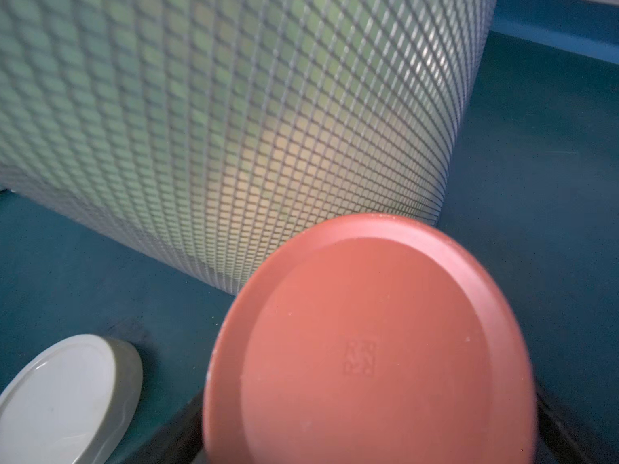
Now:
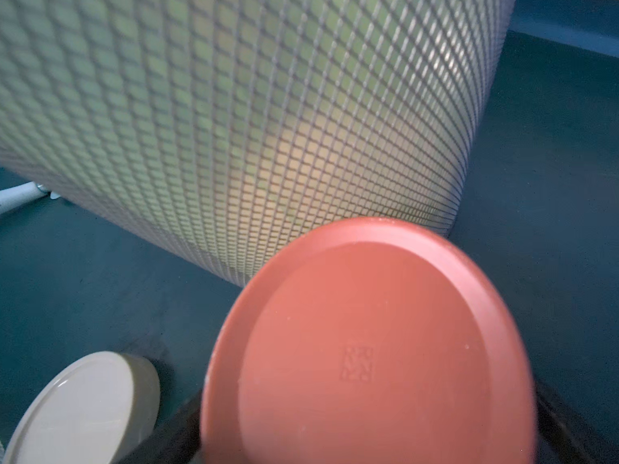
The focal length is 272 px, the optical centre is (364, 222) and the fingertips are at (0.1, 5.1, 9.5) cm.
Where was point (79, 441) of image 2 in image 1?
[59, 419]
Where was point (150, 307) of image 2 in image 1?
[128, 293]
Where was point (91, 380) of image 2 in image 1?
[71, 362]
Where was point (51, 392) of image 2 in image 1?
[29, 374]
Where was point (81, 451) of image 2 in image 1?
[62, 430]
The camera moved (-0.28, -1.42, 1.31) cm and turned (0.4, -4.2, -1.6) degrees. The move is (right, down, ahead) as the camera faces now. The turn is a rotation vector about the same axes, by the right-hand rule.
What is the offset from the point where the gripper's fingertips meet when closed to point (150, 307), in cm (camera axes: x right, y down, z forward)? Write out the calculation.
In image 1: (128, 293)
Lens distortion: small
Without the rotation = (128, 293) rotated by (-0.4, 4.2, 1.6) degrees = (159, 285)
Disparity in y = 285 − 307 = -22 px
Pixels from centre = 285 − 222 = 63 px
Depth = (focal length × move down − pixels from centre × move ahead) ÷ disparity = (272 × (-1.42) − 63 × 1.31) ÷ (-22) = (-386.24 − 82.53) ÷ (-22) = -468.77 ÷ (-22) = 21.3 cm
Right of the camera ≈ -16.8 cm
Down from the camera ≈ 6.3 cm
Offset = (right, down, depth) − fingertips = (-16.8, 6.3, 21.3) − (0.1, 5.1, 9.5) = (-16.9, 1.2, 11.8) cm
Would the fingertips close on that exact spot? no
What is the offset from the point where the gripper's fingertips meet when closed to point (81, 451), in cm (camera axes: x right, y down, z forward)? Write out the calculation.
In image 1: (62, 430)
Lens distortion: small
Without the rotation = (62, 430) rotated by (-0.4, 4.2, 1.6) degrees = (97, 410)
Disparity in y = 410 − 451 = -41 px
Pixels from centre = 410 − 222 = 188 px
Depth = (focal length × move down − pixels from centre × move ahead) ÷ disparity = (272 × (-1.42) − 188 × 1.31) ÷ (-41) = (-386.24 − 246.28) ÷ (-41) = -632.52 ÷ (-41) = 15.4 cm
Right of the camera ≈ -16.0 cm
Down from the camera ≈ 12.1 cm
Offset = (right, down, depth) − fingertips = (-16.0, 12.1, 15.4) − (0.1, 5.1, 9.5) = (-16.1, 7.0, 5.9) cm
Would the fingertips close on that exact spot? no
